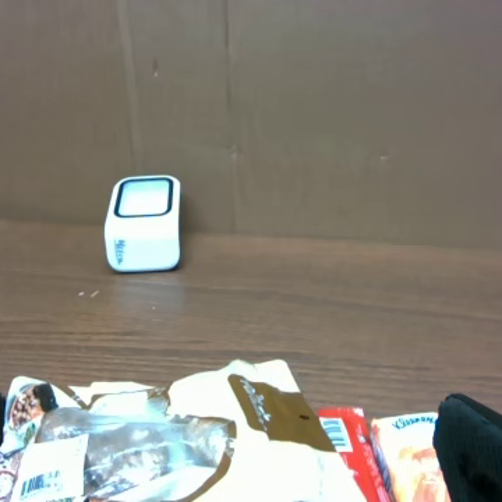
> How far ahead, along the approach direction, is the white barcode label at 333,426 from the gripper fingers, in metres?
0.166
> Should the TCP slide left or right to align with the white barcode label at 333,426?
right
